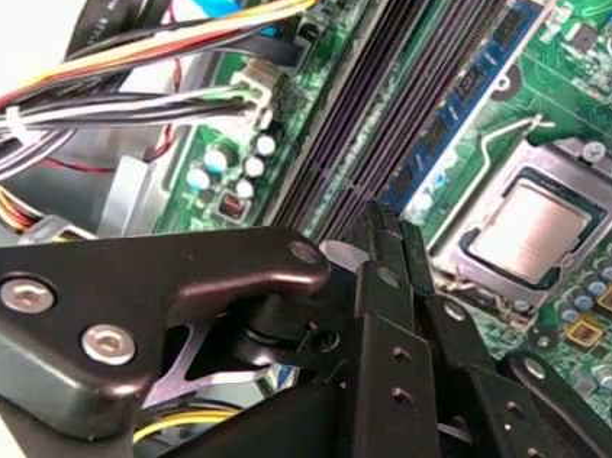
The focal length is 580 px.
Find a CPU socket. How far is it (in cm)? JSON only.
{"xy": [534, 218], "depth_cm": 19.7}
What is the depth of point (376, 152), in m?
0.192
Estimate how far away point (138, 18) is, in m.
0.133
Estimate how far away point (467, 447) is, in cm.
9.4
